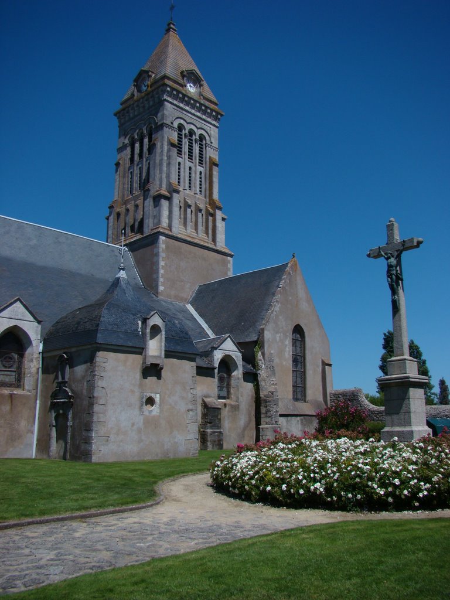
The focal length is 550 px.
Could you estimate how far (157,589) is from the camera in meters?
5.16

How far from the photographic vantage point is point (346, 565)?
5730 mm

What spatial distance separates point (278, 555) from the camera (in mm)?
6191

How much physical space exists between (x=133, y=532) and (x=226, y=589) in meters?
2.95

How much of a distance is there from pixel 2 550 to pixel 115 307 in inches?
483

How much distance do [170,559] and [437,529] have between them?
359 centimetres

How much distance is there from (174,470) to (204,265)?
18.6m

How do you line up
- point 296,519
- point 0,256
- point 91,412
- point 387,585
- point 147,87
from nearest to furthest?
point 387,585 → point 296,519 → point 91,412 → point 0,256 → point 147,87

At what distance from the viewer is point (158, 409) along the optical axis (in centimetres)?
1834

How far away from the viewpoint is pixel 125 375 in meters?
17.6

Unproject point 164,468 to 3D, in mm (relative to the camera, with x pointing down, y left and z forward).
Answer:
(4579, 1649, 14891)

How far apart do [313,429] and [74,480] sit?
16.0 m

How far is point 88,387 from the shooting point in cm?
1691

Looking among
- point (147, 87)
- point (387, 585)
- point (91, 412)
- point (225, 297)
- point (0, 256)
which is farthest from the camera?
point (147, 87)

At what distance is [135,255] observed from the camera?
30.9 meters

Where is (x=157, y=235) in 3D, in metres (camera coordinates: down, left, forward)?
(-3.47, 3.63, 29.66)

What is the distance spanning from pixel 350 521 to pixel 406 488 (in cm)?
153

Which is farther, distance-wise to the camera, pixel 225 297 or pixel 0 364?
pixel 225 297

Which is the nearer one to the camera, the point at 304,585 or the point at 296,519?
the point at 304,585

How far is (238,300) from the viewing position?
2759 cm

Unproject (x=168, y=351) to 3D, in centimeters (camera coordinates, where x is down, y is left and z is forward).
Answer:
(179, 197, 1911)

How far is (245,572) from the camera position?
5.60 meters
